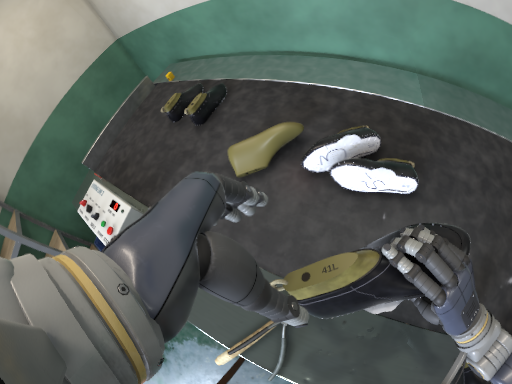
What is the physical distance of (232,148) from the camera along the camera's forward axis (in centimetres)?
63.0

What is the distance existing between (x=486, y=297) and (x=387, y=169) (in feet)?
1.426

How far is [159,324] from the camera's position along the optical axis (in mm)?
62

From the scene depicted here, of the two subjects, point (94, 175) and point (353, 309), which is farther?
point (94, 175)

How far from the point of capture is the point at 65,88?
1.064m

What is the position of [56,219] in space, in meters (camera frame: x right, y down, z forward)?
(-1.572, 0.217, 1.259)

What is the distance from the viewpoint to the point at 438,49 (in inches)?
20.72

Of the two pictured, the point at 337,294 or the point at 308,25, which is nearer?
the point at 337,294

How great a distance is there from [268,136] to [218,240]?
1.711ft

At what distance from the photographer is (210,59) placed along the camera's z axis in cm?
107.5

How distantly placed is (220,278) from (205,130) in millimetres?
776

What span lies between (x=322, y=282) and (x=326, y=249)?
0.903 ft

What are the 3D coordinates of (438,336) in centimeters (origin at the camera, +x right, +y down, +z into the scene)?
(41.1, 32.5, 30.7)

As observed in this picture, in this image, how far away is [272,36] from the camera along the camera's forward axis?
0.885m

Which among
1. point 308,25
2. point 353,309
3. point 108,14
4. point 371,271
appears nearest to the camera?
point 371,271

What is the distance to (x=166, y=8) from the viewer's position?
0.889m

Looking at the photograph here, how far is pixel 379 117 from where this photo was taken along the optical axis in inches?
23.53

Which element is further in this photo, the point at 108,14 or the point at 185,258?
the point at 108,14

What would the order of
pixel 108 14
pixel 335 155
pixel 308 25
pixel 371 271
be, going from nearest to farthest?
pixel 371 271
pixel 335 155
pixel 308 25
pixel 108 14

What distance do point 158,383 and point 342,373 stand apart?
1388 millimetres

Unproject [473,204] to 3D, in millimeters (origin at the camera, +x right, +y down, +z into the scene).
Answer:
(580, 33, 395)

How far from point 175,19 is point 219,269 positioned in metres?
1.407

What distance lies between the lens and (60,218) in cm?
129.1
